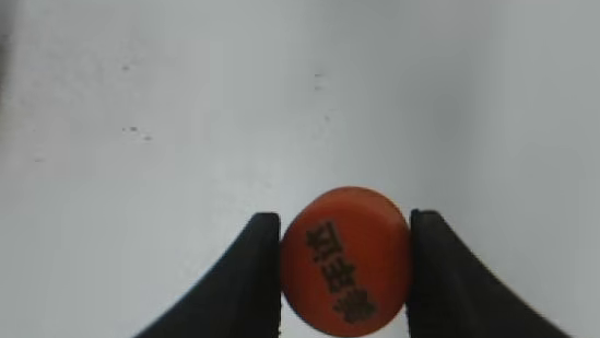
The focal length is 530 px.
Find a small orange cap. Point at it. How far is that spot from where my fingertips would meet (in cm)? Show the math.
Where the fingertips would meet: pixel (347, 254), depth ≈ 12.1 cm
Small orange cap: pixel (345, 248), depth ≈ 10.6 cm
Ahead = object depth - fingertip depth = 10.6 - 12.1 = -1.5 cm
Right of the fingertips ≈ 0.0 cm
Down from the fingertips ≈ -0.4 cm
Distance = √(ahead² + right² + down²) = √((-1.5)² + 0.0² + (-0.4)²) = 1.6 cm
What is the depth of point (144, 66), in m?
0.31
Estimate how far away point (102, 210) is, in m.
0.32
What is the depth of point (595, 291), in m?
0.35
